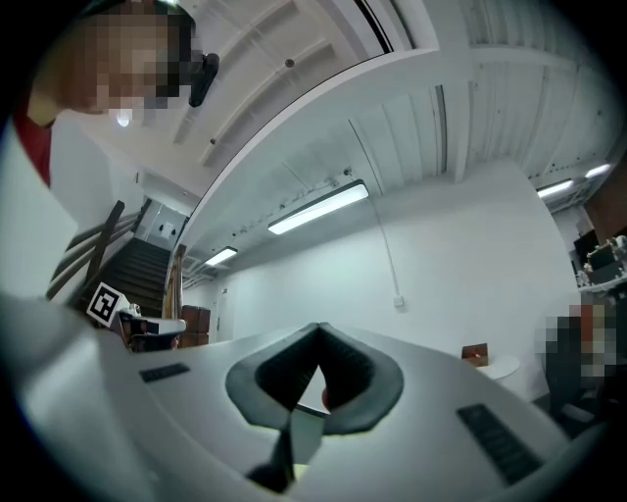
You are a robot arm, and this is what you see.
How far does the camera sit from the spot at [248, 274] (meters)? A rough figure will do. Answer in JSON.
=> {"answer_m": 2.8}
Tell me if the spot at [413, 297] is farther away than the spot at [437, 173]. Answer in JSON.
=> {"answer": false}
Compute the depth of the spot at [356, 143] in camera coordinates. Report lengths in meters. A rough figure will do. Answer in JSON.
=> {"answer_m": 1.1}
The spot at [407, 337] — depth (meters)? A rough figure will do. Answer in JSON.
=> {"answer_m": 1.1}
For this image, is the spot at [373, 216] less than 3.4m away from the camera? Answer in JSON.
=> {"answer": true}
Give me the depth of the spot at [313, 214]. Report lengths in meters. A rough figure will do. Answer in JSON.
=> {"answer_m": 1.5}
